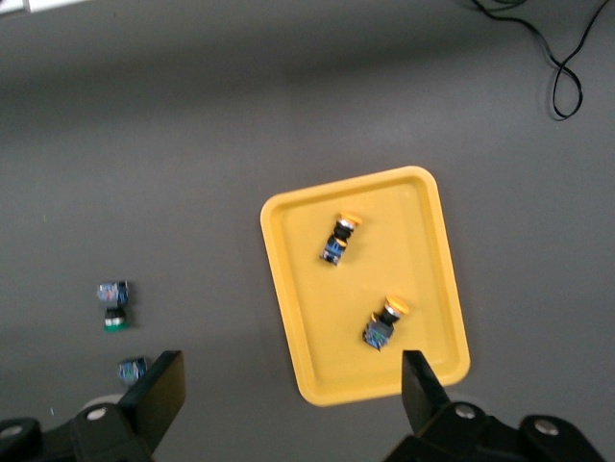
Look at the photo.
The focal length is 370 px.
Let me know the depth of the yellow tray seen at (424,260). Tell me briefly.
Looks like 22.6in.
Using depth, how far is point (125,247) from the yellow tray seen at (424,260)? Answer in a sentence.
It comes to 19.1in.
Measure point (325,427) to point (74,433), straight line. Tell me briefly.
Around 23.1in.
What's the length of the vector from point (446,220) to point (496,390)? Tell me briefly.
11.0in
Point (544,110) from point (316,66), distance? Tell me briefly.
Somewhere around 13.4in.
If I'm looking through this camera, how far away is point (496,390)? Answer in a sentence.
Its depth is about 22.9in.
